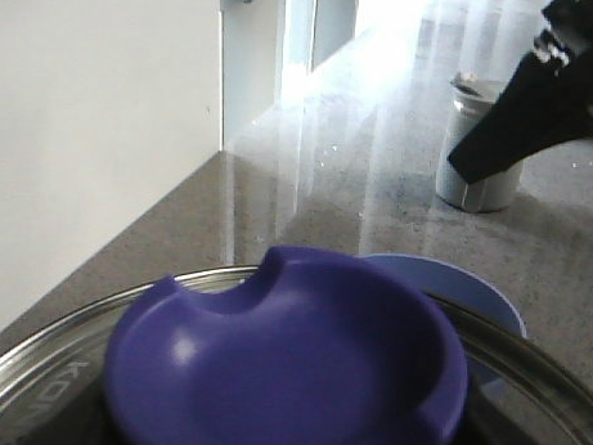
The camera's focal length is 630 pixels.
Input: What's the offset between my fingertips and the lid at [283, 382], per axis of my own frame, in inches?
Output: 0.0 to the right / 0.4 up / 0.2 back
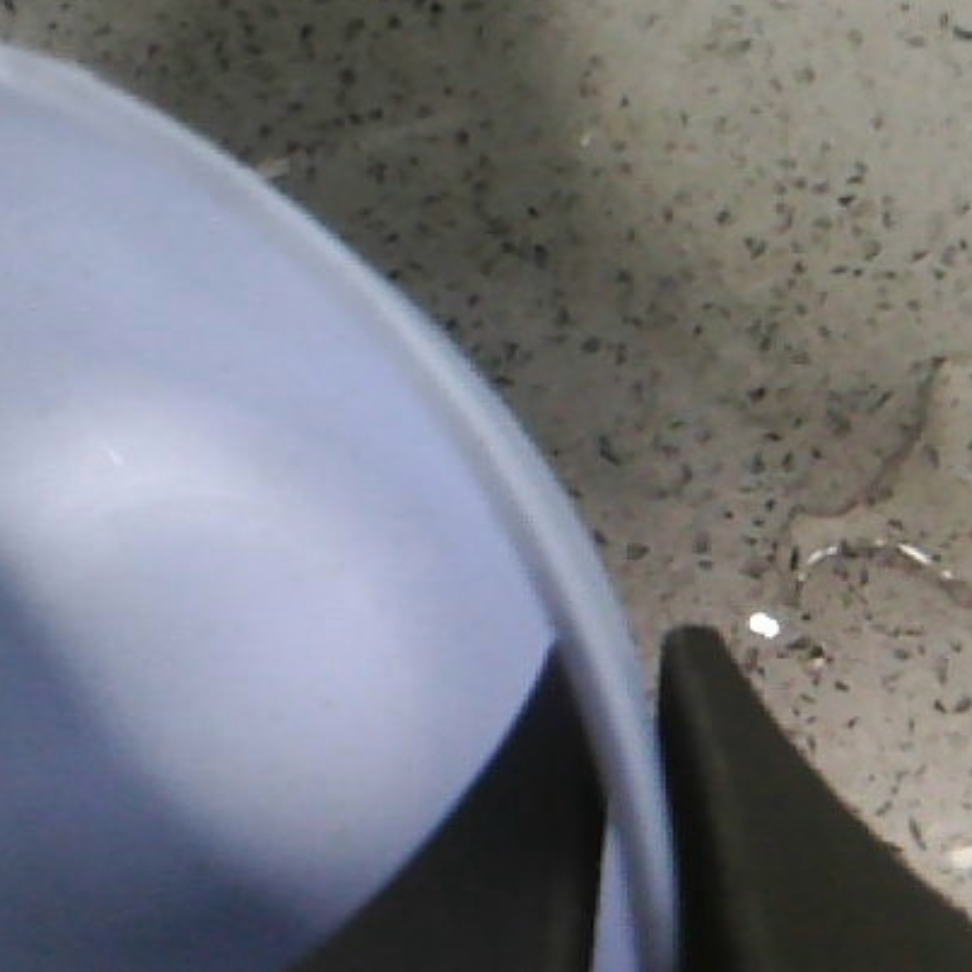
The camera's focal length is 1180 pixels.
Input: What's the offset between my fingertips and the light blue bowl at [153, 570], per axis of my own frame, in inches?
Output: 2.3 to the left / 0.1 up / 1.1 forward
